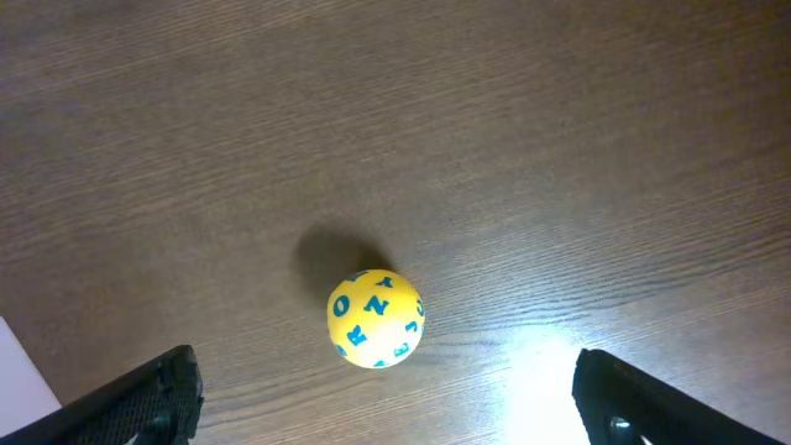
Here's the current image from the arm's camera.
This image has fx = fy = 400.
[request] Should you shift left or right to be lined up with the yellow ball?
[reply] left
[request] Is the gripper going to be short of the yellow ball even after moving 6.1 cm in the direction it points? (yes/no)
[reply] Yes
